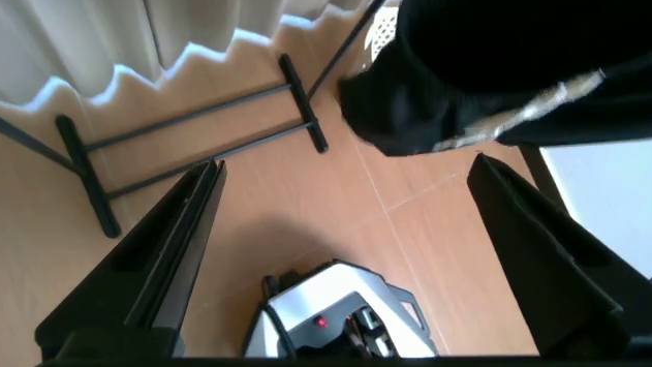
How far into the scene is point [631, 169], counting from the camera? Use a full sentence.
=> The distance from the camera to point [631, 169] comes out to 4.2 feet.
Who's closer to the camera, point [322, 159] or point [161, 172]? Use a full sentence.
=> Of point [322, 159] and point [161, 172], nearest the camera position is point [161, 172].
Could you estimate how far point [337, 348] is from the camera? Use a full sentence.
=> Point [337, 348] is at a depth of 3.2 feet.
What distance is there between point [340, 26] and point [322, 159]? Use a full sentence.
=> The direct distance between point [340, 26] and point [322, 159] works out to 2.0 feet.
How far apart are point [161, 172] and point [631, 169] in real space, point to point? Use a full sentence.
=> The distance separating point [161, 172] and point [631, 169] is roughly 5.6 feet.
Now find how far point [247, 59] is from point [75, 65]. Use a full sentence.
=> Between point [75, 65] and point [247, 59], the distance is 1.8 feet.
